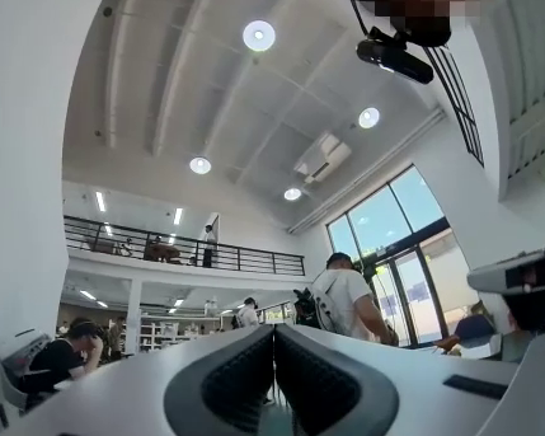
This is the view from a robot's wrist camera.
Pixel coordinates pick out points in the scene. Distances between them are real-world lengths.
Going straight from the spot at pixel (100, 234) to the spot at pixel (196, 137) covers 3.77 metres.
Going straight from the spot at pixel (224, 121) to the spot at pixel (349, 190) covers 4.22 metres.
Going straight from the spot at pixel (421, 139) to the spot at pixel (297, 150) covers 3.52 metres.
